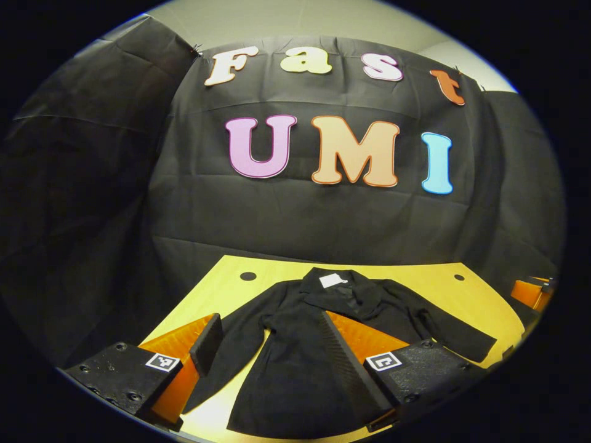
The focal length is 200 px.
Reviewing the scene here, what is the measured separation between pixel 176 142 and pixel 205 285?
0.784 meters

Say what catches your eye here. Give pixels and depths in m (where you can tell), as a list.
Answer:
- white label (333, 280): 0.591 m
- black jacket (304, 382)
- yellow table (433, 286): 0.538 m

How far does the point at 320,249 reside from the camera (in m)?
0.811

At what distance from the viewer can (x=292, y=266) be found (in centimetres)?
66.5

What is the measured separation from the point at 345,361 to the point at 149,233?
1000mm

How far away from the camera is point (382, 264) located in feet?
2.577

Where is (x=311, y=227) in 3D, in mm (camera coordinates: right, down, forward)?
(65, 27, 796)

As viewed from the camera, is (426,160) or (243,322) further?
(426,160)

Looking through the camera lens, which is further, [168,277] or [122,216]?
[168,277]

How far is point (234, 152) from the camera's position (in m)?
0.771

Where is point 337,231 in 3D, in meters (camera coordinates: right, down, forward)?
(0.173, 0.044, 0.784)

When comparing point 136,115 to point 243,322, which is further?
point 136,115

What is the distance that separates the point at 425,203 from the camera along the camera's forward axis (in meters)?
0.680

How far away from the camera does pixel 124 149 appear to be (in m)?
0.481

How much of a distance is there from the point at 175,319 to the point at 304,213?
0.621 m

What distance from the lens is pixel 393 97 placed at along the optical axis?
588mm

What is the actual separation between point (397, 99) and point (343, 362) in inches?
37.13

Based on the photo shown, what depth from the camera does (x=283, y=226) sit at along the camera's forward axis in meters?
0.810
